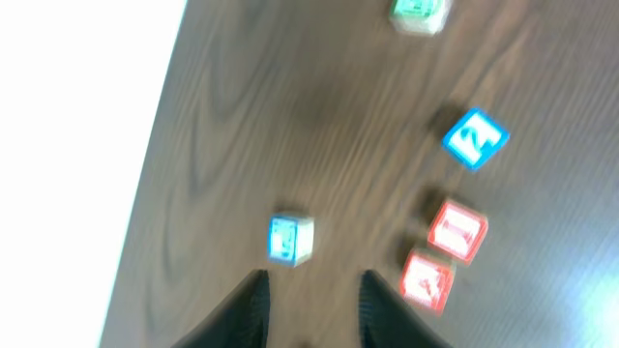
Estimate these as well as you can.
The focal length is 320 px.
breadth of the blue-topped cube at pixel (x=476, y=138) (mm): 31
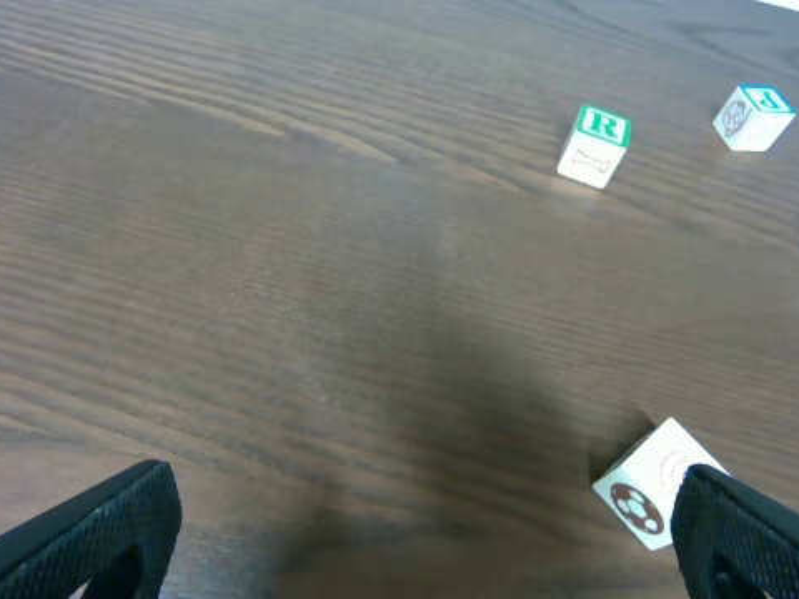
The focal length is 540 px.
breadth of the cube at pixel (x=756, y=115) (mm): 40
